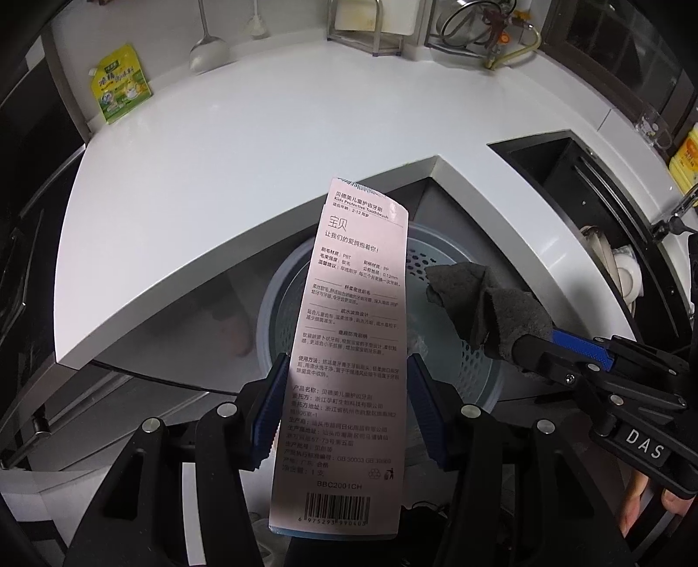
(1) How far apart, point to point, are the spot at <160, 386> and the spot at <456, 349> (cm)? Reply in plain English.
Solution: Going straight from the spot at <160, 386> to the spot at <456, 349> covers 50.3 centimetres.
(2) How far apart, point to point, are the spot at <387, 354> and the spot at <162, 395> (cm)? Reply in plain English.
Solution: Going straight from the spot at <387, 354> to the spot at <162, 395> covers 51.6 centimetres.
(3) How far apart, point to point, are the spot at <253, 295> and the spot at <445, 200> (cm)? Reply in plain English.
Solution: Going straight from the spot at <253, 295> to the spot at <445, 200> covers 28.6 centimetres.
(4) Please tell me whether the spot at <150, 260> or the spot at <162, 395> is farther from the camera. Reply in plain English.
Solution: Comparing the spot at <150, 260> with the spot at <162, 395>, the object at greater depth is the spot at <162, 395>.
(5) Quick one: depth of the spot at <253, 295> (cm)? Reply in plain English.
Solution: The distance between the lens and the spot at <253, 295> is 33.9 centimetres.
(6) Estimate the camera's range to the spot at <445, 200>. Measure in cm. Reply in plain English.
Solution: The camera's distance to the spot at <445, 200> comes out to 32.9 centimetres.
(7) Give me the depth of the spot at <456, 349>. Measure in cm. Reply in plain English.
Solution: Relative to the camera, the spot at <456, 349> sits at a depth of 34.9 centimetres.
